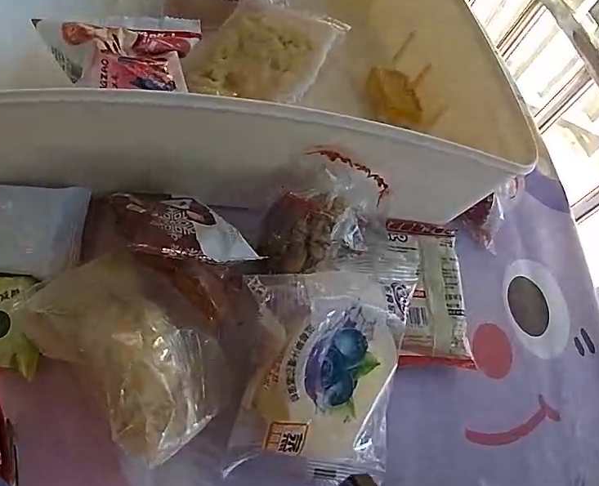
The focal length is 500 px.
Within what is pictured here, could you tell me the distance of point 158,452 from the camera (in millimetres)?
162

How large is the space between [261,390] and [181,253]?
6.2 cm

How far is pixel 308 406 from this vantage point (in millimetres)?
193

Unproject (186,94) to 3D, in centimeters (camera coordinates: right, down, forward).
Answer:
(-3.9, -5.6, 17.8)

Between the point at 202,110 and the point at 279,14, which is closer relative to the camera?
the point at 202,110

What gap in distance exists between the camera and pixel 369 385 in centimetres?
20.3

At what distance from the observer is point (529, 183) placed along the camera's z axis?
0.370 meters

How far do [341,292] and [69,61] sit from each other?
17.9cm

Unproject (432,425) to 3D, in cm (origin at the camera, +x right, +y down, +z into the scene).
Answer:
(7.4, 9.2, 24.9)

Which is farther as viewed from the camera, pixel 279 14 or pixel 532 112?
pixel 532 112

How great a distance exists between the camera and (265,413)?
190mm

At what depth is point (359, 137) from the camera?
0.681ft

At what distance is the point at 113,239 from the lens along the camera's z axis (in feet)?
0.732

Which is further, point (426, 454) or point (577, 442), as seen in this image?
point (577, 442)

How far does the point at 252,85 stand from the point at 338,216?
96 millimetres

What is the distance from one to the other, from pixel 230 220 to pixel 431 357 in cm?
12.6

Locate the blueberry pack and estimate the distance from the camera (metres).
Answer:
[320,368], 0.194 metres

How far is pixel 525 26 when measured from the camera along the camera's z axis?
0.543 meters
